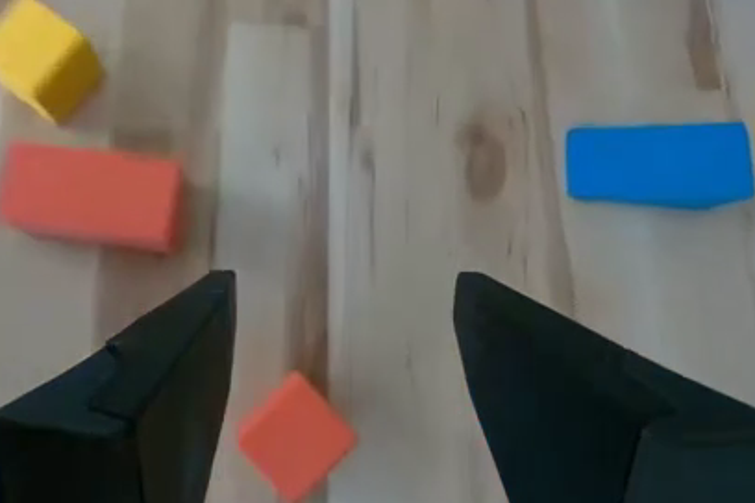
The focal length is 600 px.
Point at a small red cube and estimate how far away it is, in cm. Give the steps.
Location: (297, 433)
Opposite edges: (259, 474), (330, 403)
Size in the image = √((330 - 259)² + (474 - 403)²) = 100 px
Real size ≈ 3.1 cm
Depth = focal length × real size / size in the image = 600 × 3.1 / 100 = 18.6 cm
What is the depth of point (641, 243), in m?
0.25
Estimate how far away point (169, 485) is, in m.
0.07
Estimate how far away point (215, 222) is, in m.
0.24
